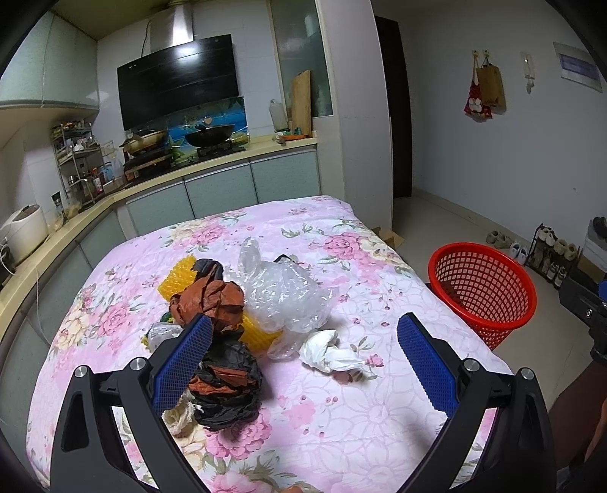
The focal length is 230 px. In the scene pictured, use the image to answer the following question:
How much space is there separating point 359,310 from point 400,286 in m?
0.064

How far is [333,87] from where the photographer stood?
84.9 centimetres

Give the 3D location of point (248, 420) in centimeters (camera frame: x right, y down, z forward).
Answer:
(-4.7, 14.5, 15.9)

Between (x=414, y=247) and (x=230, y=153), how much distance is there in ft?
4.402

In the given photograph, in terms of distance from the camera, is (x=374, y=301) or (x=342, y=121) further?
(x=342, y=121)

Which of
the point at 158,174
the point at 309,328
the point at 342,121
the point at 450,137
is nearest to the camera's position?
the point at 309,328

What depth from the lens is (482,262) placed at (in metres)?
0.351

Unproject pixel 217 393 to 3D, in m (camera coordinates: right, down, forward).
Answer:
(-0.071, 0.118, 0.159)

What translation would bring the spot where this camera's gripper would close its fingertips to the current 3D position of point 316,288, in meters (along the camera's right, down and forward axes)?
(0.014, -0.001, 0.090)

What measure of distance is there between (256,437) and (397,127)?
8.143ft

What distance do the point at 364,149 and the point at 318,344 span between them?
1054 millimetres

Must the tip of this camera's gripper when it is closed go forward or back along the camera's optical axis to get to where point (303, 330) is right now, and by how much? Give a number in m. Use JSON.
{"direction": "forward", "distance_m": 0.077}

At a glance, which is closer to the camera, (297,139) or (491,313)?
(491,313)

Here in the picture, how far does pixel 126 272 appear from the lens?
1.282 feet

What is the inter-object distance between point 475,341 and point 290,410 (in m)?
0.199

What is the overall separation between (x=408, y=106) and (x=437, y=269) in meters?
2.292

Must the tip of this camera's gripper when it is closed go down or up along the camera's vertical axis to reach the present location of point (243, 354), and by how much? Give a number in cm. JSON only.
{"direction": "down", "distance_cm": 4.3}

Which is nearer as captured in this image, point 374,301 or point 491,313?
point 374,301

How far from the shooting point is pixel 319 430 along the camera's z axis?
147 mm

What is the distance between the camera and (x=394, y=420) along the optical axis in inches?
5.64

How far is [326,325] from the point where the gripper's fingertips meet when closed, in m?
0.128

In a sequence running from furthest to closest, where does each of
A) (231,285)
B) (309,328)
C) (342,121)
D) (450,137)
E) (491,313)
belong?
(450,137) → (342,121) → (491,313) → (309,328) → (231,285)

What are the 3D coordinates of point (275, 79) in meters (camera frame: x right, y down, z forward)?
(-0.199, -1.288, 1.386)

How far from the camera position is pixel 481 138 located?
132.8 cm

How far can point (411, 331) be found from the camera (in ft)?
0.303

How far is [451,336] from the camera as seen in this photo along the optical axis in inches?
7.75

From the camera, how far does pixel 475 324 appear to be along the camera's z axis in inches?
8.86
